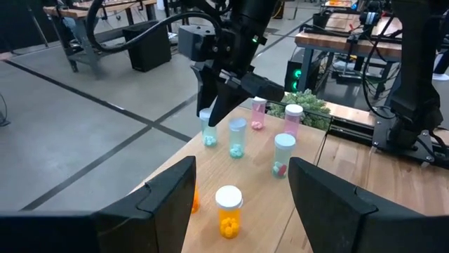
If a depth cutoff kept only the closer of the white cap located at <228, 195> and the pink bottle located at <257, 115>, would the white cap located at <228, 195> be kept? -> yes
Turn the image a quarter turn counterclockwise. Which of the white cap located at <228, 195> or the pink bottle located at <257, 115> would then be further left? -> the pink bottle
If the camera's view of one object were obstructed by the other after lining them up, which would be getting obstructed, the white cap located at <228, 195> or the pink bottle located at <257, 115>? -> the pink bottle
